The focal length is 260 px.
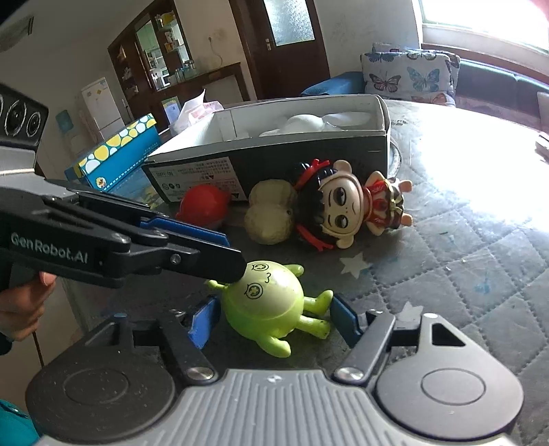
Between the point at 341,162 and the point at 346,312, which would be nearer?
the point at 346,312

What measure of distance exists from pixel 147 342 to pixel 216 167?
0.200 m

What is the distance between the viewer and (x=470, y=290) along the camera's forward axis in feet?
0.468

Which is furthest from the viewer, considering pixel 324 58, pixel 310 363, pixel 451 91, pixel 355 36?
pixel 324 58

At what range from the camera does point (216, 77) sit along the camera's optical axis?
2063 mm

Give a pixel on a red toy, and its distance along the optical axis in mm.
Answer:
[203,203], 228 mm

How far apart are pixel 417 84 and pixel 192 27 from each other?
98.31 inches

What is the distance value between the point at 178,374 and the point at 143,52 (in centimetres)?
502.1

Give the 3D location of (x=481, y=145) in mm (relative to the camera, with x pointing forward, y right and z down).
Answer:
(280, 322, -143)

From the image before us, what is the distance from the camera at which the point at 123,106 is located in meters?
3.732

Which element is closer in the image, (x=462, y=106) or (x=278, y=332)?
(x=278, y=332)

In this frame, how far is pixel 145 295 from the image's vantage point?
0.215 meters

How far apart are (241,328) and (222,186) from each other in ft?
0.583

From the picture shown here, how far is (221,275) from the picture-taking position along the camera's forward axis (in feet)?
0.424

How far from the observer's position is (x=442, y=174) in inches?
9.69

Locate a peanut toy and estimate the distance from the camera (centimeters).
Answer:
[269, 216], 19.9 centimeters

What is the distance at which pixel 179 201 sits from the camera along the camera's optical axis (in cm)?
32.6

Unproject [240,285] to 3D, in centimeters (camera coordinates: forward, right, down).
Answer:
(13.2, -1.8, 2.5)

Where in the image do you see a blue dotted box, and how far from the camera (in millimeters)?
[117, 157], 462 millimeters

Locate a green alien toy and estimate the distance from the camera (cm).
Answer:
[266, 305], 12.6 cm

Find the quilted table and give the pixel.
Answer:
[446, 240]

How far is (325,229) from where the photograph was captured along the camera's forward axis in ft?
0.614

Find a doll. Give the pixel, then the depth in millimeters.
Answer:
(346, 209), 176 millimeters
